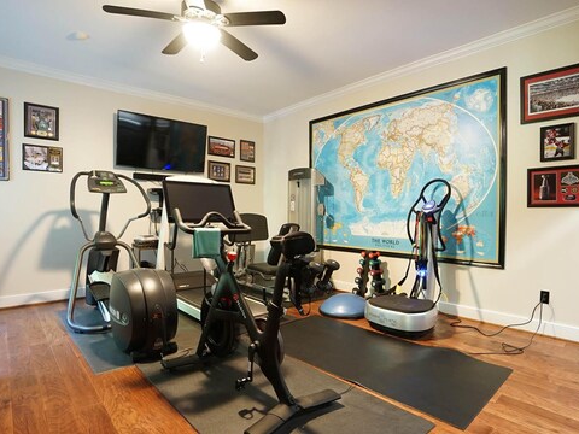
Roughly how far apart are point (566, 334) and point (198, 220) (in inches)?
136

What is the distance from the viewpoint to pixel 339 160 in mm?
4490

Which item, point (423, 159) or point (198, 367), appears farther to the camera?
point (423, 159)

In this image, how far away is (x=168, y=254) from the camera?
4785 millimetres

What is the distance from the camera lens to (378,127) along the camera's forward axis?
3998mm

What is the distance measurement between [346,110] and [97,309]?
3851 mm

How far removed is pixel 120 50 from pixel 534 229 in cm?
444

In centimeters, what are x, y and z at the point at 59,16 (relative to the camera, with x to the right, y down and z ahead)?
(-194, -173, 302)

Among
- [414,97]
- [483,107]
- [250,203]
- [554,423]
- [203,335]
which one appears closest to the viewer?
[554,423]

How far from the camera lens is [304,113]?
508cm

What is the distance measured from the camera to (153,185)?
4828mm

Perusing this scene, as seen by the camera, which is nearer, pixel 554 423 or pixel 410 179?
pixel 554 423

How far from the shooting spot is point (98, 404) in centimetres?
195

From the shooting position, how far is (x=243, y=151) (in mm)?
5656

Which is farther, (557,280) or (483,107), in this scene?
(483,107)

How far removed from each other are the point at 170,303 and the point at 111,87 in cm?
349

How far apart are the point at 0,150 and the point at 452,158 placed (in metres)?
4.87

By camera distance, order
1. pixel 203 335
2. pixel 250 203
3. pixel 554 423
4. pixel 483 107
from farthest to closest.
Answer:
1. pixel 250 203
2. pixel 483 107
3. pixel 203 335
4. pixel 554 423

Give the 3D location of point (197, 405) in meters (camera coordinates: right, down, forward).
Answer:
(-0.50, 1.04, 1.86)

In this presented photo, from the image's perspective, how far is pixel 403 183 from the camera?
3.72 meters

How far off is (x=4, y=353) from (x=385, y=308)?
9.76ft

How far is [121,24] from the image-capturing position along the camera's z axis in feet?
10.1

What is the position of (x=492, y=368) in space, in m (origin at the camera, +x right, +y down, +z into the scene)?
(1.42, 1.05, 2.11)
